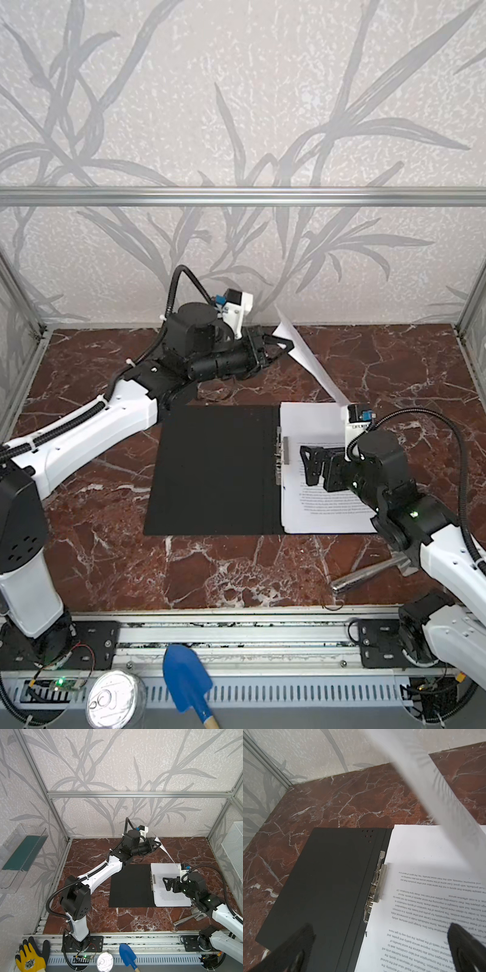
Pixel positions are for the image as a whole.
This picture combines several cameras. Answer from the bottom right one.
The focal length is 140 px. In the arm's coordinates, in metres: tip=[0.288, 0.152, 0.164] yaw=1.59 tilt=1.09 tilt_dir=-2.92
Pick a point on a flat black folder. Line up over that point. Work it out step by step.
Flat black folder: pixel (326, 886)
Where the gripper would land: (411, 939)
Gap right in the image ≈ -0.183 m
Gap up in the image ≈ 0.103 m
Image right, in the arm's axes = (cos(yaw), sin(yaw)) = (cos(1.59), sin(1.59)) = (-0.019, 1.000)
Image up, in the arm's axes = (-sin(yaw), cos(yaw)) = (-1.000, -0.019)
Move = gap right × image right + gap up × image up = -0.183 × (-0.019, 1.000) + 0.103 × (-1.000, -0.019) = (-0.100, -0.185) m
Goal = tip + move = (0.288, 0.152) + (-0.100, -0.185) = (0.188, -0.033) m
Distance to move = √((-0.100)² + (-0.185)²) = 0.210 m
Lined up before the move (within 0.02 m)? 0.210 ≥ 0.02, so no
